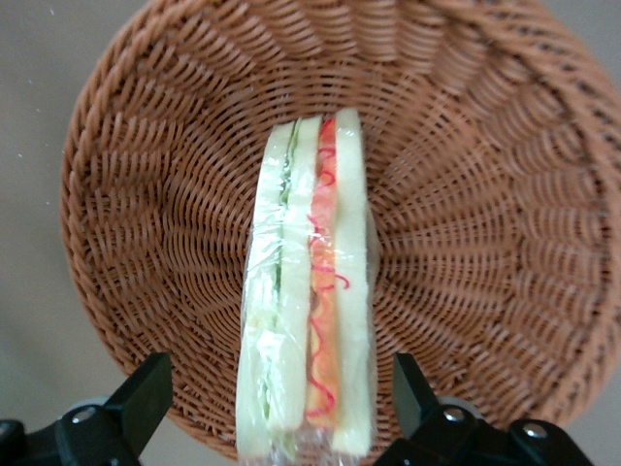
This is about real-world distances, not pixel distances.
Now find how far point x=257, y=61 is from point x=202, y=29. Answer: About 3.5 cm
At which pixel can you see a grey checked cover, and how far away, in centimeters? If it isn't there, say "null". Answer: null
